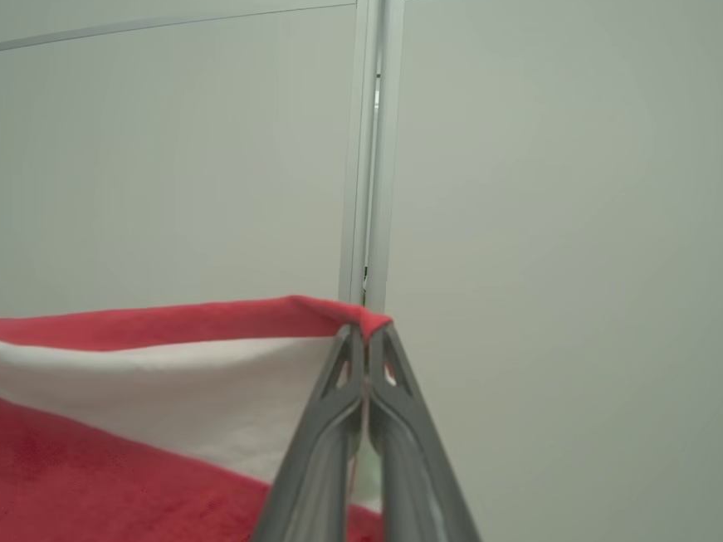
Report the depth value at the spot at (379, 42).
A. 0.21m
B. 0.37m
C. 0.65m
C
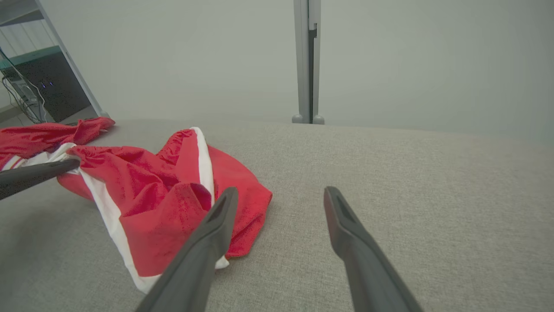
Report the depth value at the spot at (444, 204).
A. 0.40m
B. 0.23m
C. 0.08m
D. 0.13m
B
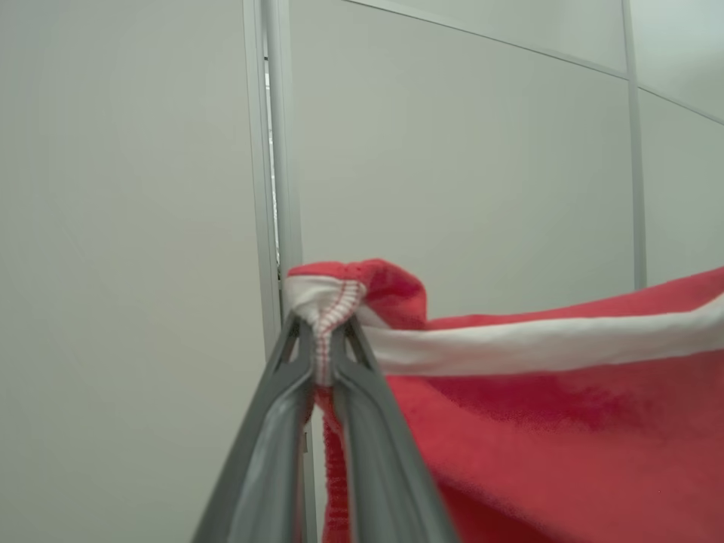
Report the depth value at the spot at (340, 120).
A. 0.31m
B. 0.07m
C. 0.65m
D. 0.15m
C
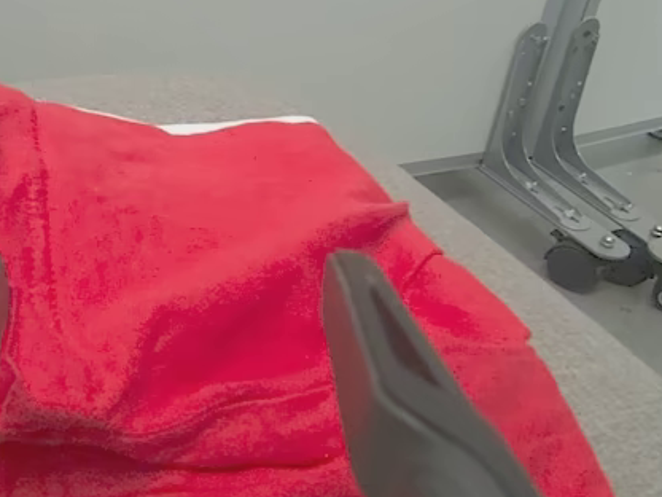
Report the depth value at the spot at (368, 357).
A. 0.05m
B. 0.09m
B
